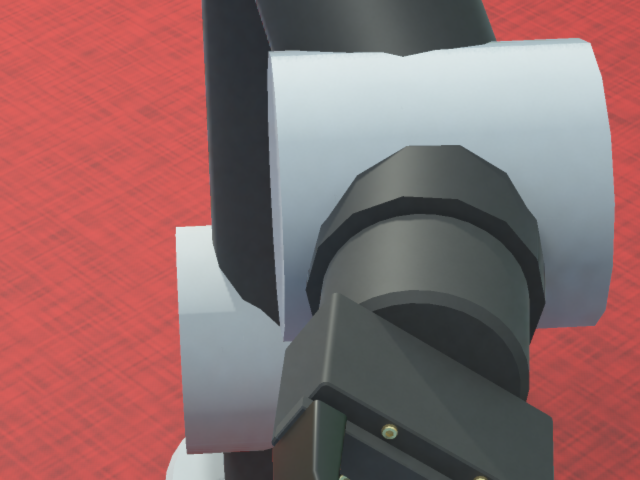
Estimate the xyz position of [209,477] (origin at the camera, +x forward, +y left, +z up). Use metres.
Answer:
(1.099, 0.056, -0.119)

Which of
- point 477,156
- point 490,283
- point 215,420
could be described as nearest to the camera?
point 490,283

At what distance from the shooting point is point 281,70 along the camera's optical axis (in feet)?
2.579

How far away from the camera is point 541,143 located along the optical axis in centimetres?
76.7

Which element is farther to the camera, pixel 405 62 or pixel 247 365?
pixel 247 365

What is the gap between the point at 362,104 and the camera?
77.2 centimetres

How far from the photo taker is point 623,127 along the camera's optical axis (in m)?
1.417

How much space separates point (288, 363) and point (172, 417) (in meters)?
0.497

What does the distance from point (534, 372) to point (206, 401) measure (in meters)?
0.279

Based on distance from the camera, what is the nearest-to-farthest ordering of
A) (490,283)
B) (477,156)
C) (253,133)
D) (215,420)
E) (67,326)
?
(490,283)
(477,156)
(253,133)
(215,420)
(67,326)

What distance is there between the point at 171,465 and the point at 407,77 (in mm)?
386

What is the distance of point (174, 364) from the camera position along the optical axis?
1226 mm

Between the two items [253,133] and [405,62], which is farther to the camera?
[253,133]

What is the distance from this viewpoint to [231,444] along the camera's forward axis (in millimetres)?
1022

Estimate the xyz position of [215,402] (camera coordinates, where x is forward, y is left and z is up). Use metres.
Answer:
(0.998, 0.048, -0.074)

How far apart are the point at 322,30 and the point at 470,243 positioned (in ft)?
0.403

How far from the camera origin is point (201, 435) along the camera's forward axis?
1.013 metres

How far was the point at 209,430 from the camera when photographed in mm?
1010

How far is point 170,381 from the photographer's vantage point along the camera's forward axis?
1.214m

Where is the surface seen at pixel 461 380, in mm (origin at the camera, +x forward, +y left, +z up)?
(704, -46, -45)

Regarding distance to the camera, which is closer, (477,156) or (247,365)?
(477,156)

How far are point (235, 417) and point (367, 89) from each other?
27.1 centimetres

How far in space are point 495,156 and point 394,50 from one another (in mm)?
60
